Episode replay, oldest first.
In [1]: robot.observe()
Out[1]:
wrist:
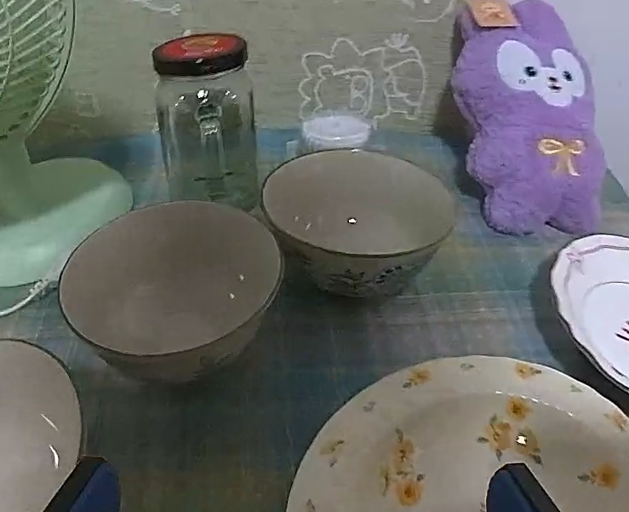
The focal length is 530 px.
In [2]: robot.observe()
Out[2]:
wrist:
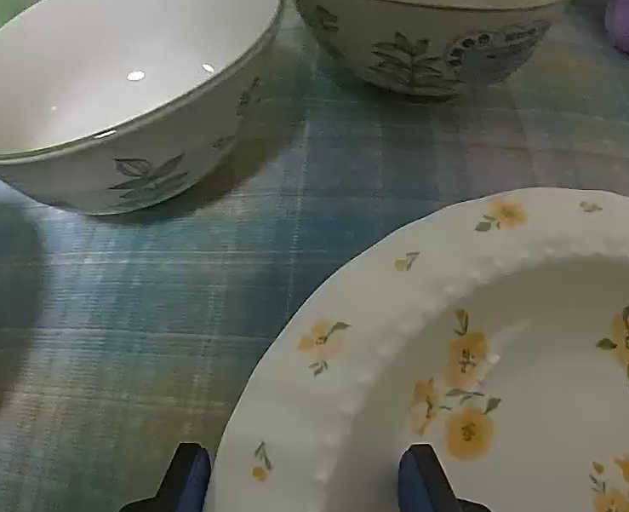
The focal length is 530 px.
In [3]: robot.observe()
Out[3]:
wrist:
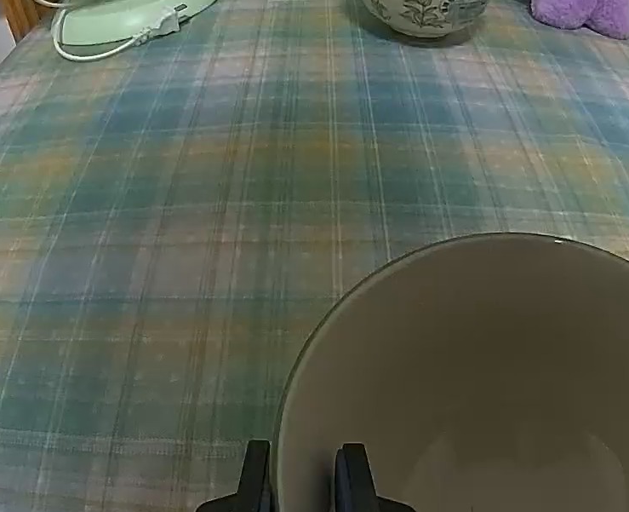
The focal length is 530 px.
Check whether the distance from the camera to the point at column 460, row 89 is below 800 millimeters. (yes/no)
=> yes
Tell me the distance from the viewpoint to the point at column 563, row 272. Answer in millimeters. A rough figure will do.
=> 138 millimeters
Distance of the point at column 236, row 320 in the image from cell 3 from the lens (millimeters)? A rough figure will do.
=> 227 millimeters
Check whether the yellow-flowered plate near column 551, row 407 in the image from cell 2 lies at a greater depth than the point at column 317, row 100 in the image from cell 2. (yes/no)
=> no
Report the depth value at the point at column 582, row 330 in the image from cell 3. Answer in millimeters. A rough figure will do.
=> 139 millimeters
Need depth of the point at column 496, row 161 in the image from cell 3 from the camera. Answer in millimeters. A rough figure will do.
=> 298 millimeters
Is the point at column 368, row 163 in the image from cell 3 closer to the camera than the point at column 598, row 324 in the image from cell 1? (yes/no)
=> yes
